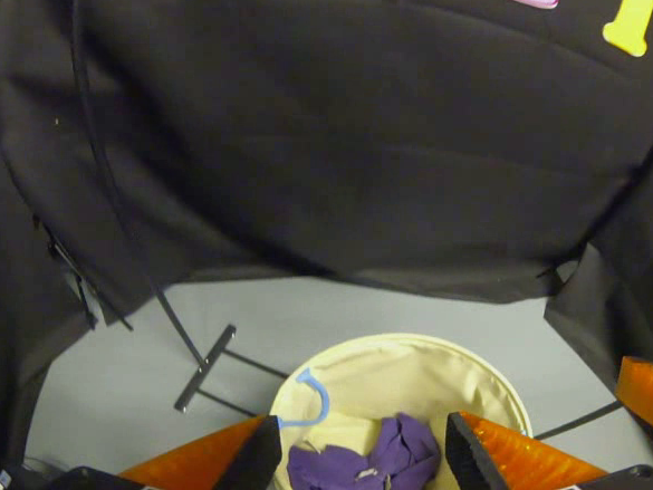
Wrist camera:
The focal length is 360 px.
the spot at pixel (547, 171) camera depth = 747 millimetres
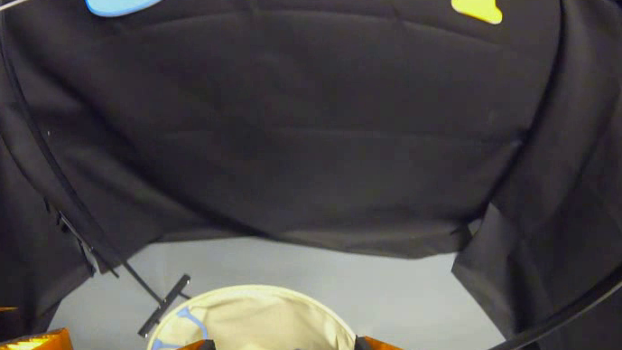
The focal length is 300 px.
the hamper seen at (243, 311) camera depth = 556 millimetres
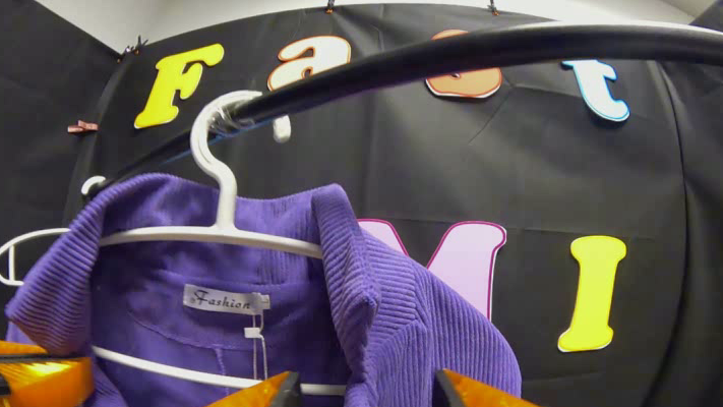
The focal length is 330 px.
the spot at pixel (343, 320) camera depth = 119 millimetres
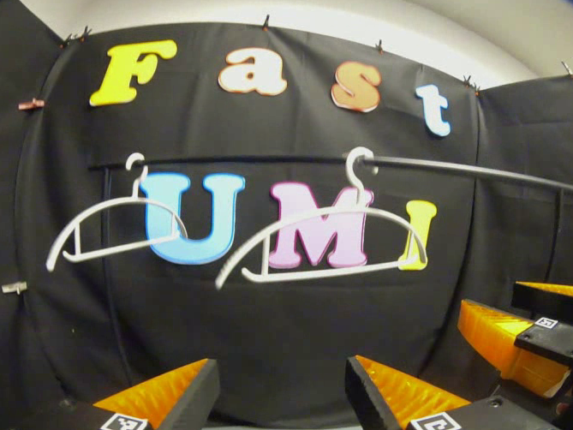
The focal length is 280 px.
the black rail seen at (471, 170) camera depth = 308 millimetres
